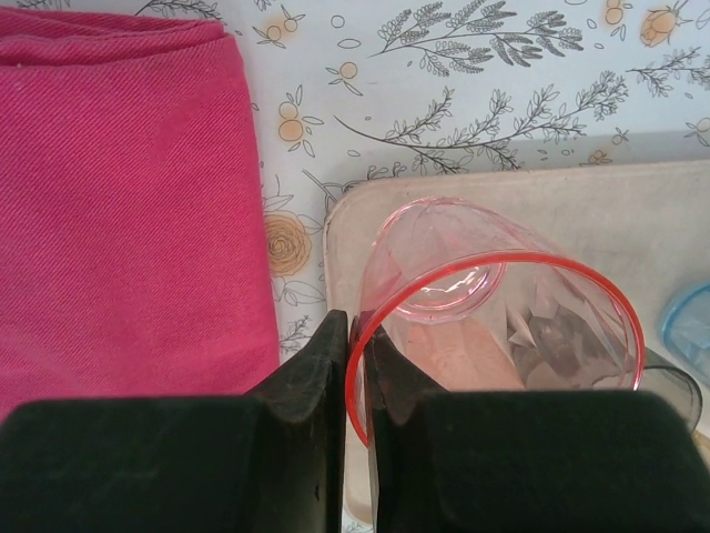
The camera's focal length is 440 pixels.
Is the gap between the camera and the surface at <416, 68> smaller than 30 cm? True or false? True
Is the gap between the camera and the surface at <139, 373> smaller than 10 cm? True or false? False
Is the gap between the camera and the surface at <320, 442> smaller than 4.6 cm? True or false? False
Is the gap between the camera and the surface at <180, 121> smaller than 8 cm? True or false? False
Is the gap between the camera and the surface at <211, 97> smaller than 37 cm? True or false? True
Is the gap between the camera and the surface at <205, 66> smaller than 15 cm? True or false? False
